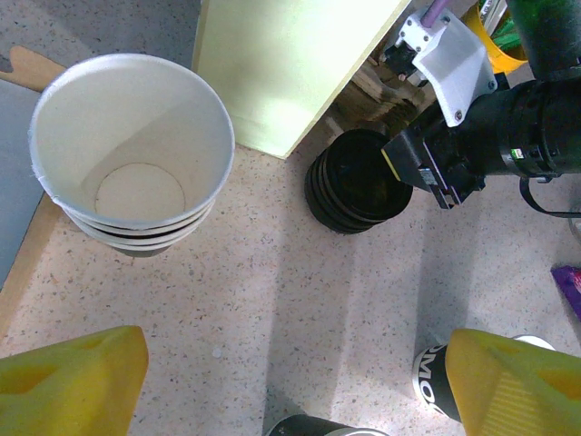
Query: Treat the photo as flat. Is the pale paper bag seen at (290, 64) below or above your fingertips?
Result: above
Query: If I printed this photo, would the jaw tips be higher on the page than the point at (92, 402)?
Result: yes
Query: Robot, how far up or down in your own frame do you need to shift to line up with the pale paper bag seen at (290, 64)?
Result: 5.6 centimetres up
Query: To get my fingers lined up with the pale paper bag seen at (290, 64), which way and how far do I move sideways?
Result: 0.5 centimetres to the left
